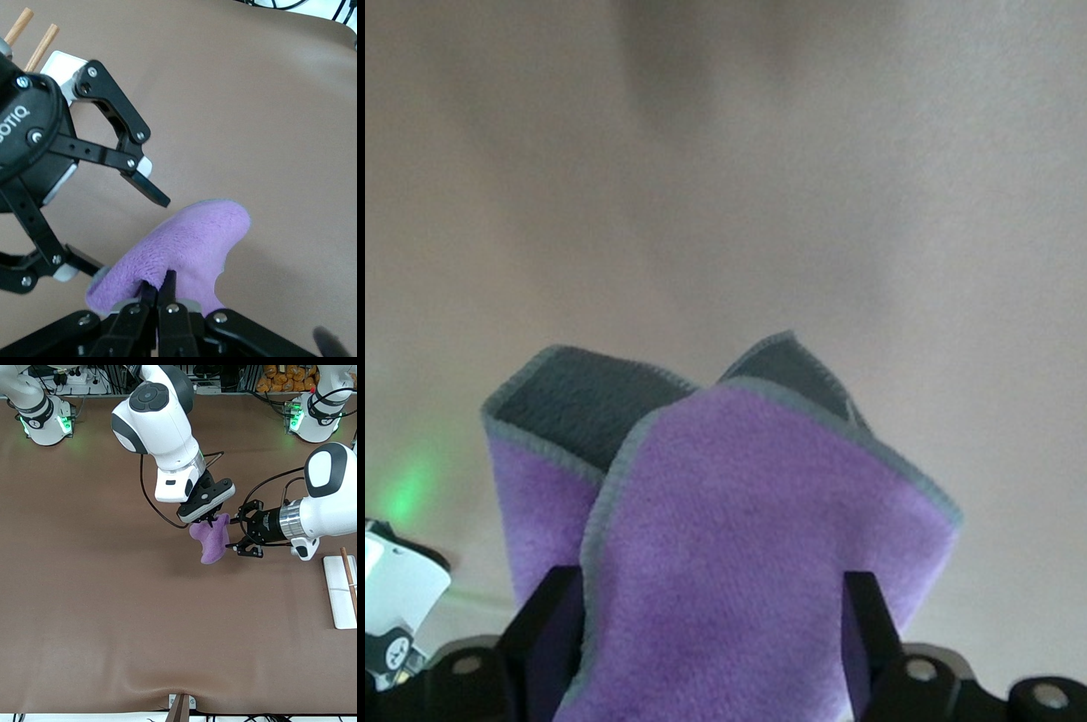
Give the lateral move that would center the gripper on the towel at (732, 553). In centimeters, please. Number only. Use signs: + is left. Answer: -0.5
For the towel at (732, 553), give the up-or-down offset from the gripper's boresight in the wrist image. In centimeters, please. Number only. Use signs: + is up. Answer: +2.0
